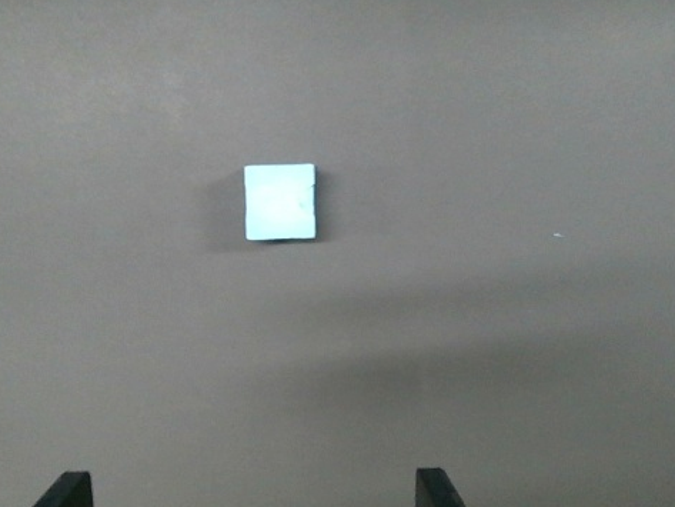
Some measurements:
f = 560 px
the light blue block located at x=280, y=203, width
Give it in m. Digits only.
0.061
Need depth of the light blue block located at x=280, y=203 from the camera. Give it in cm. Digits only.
47.4
